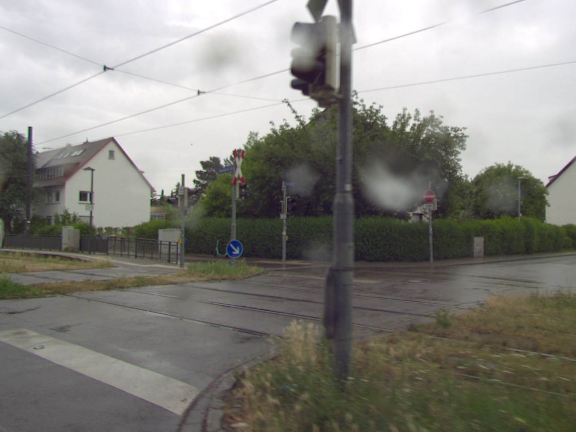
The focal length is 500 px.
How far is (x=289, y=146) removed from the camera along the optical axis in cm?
2356

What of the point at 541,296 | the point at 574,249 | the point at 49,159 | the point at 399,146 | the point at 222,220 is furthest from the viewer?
the point at 49,159

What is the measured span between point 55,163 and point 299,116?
50.8 metres

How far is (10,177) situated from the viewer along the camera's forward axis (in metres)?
55.3

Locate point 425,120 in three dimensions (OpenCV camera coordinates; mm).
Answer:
(6971, -4674, 24790)

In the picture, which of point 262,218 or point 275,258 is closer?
point 275,258

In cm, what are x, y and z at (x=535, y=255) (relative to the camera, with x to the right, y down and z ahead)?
(1534, 240, 3019)

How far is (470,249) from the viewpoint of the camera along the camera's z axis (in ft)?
83.9

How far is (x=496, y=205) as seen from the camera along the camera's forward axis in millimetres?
36974

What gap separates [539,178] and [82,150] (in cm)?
5271

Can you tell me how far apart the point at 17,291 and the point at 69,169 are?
51.7 meters

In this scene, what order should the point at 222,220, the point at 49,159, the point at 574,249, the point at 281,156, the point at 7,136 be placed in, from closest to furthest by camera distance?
the point at 281,156 → the point at 222,220 → the point at 574,249 → the point at 7,136 → the point at 49,159

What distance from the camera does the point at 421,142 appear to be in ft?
79.0

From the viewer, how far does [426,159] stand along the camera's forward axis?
25294 mm

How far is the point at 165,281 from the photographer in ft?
46.8

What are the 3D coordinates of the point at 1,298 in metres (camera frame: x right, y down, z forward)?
(-5.94, 1.66, 10.88)

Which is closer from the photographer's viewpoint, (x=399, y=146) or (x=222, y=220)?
(x=399, y=146)

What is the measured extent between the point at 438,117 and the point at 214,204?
14.4m

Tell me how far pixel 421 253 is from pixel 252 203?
9.77 metres

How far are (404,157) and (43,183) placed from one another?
163ft

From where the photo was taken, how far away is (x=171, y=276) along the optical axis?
15505 millimetres

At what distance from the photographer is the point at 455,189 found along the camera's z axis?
2718cm
